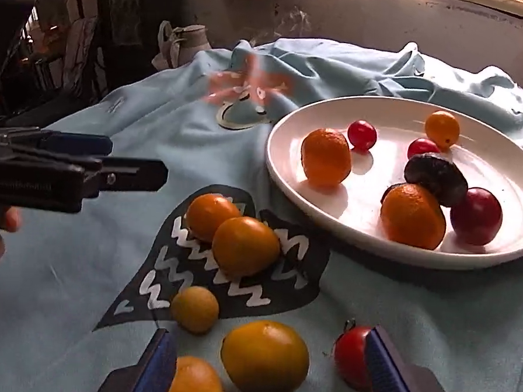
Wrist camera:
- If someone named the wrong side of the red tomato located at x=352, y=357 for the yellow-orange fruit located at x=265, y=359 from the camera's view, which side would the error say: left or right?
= right
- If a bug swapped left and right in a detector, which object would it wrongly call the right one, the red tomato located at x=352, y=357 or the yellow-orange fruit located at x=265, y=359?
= the yellow-orange fruit
